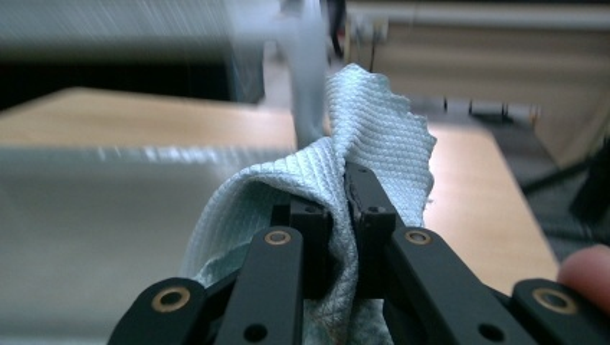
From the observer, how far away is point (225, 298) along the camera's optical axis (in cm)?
6.7

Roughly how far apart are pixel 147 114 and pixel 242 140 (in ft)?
0.70

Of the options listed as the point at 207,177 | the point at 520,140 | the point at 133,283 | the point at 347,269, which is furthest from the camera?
the point at 520,140

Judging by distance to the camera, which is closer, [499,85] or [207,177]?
[207,177]

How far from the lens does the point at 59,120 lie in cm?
53.2

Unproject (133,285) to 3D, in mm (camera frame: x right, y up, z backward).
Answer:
(-136, -90, -246)

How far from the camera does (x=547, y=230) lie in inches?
47.99

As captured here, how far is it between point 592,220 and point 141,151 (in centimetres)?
160.9

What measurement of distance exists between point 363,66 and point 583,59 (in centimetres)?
89.4

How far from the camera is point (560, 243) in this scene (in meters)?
1.17

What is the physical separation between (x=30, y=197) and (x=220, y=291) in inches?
15.72

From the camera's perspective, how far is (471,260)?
267mm

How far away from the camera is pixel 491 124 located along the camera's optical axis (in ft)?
6.82

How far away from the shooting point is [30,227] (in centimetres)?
30.3

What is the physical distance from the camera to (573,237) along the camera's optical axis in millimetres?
1186

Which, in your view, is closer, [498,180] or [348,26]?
[498,180]

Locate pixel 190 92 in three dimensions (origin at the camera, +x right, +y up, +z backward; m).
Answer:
(-0.570, 0.399, -1.564)
